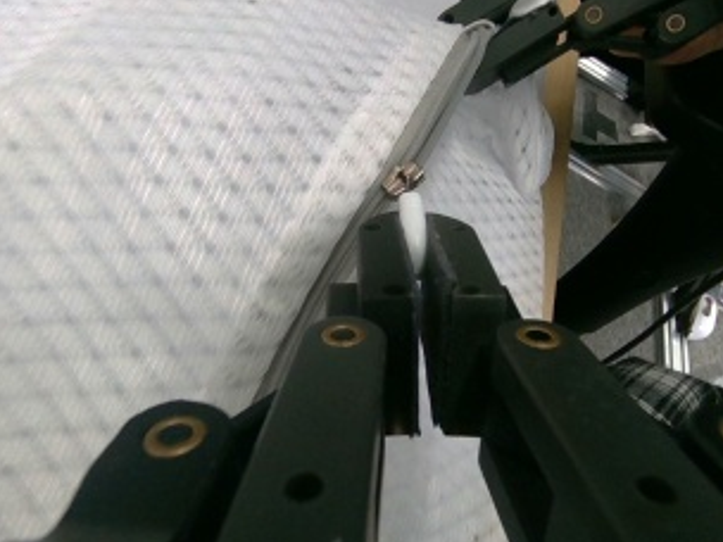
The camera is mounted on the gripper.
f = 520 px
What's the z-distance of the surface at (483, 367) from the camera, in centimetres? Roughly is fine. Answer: Approx. 8 centimetres
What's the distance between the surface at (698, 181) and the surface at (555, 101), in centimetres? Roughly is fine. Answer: Approx. 12 centimetres
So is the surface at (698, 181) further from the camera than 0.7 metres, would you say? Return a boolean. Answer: False
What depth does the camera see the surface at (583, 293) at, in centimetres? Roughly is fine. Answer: Approx. 41 centimetres
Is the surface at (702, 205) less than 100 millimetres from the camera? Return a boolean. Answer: False
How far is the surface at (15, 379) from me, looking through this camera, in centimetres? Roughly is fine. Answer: Approx. 11 centimetres
